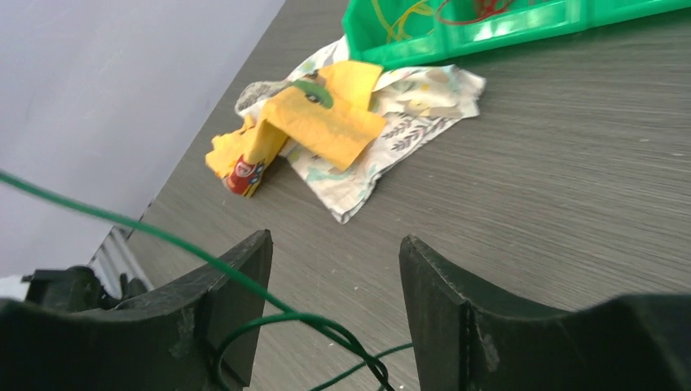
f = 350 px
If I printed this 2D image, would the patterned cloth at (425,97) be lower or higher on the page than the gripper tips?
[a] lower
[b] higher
[b] higher
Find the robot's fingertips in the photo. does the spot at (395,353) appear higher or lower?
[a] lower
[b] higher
[a] lower
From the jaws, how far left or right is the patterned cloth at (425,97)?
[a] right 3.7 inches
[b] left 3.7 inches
[a] right 3.7 inches
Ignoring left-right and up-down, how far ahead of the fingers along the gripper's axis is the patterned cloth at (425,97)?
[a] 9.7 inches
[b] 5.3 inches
[a] 9.7 inches
